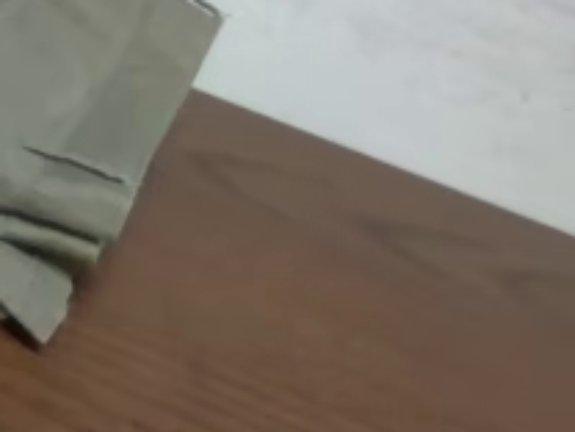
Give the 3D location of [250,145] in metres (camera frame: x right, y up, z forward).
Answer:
(-0.025, 0.044, 0.566)

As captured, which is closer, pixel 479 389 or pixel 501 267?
pixel 479 389

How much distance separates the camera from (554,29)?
594 mm

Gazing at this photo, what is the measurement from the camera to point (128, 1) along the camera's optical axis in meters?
0.440

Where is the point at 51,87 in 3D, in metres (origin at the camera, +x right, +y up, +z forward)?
(-0.106, 0.058, 0.391)

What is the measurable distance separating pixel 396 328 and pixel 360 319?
0.87 inches

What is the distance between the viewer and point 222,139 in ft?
1.810

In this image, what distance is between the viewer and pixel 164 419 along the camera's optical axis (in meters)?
0.339

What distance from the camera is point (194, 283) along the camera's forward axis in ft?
1.378

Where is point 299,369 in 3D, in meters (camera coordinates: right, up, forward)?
(0.003, -0.067, 0.405)

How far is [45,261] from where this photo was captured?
333 millimetres

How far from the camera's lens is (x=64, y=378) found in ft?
1.084

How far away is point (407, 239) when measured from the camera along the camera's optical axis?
1.817 ft

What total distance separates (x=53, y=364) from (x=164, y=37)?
0.183m

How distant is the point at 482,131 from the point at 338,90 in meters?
0.099

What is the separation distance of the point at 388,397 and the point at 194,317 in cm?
9.4

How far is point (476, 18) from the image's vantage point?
23.06 inches

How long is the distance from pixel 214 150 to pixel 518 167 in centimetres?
22.1

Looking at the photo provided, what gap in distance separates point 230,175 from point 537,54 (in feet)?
0.711
